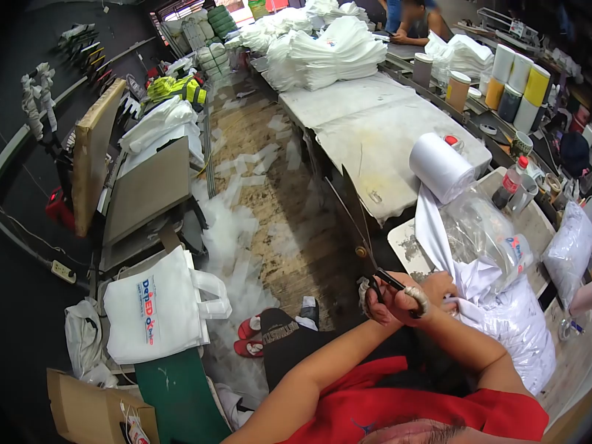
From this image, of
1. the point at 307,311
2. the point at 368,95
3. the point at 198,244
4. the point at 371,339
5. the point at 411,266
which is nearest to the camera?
the point at 371,339

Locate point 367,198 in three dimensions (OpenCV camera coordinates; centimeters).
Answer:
(19.5, -6.4, 60.5)

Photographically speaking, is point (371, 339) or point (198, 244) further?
point (198, 244)

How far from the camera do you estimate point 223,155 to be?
2178 mm

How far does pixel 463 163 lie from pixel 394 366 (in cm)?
52.7

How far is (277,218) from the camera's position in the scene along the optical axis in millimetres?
1631

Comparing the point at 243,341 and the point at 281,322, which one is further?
the point at 243,341

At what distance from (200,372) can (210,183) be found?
5.833 feet

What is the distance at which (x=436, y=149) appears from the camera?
0.455 metres

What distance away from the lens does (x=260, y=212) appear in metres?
1.695

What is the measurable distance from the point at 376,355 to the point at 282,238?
3.614 ft

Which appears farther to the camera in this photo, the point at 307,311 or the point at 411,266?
the point at 307,311

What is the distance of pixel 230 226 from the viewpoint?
168.5 cm

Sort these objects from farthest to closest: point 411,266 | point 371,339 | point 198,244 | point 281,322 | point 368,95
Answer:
point 198,244
point 368,95
point 281,322
point 411,266
point 371,339

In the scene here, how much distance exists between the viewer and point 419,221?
0.526 m

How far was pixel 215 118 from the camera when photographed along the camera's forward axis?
2660 mm

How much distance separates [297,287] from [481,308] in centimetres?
108.1

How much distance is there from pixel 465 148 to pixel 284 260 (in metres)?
1.187

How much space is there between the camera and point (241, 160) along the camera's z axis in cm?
206.2

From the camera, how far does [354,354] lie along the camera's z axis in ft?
1.156

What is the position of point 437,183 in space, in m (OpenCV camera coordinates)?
(0.347, -0.094, 0.479)

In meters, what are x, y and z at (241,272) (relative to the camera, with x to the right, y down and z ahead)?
(-0.364, 0.337, 1.467)

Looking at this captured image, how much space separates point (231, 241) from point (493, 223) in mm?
1528
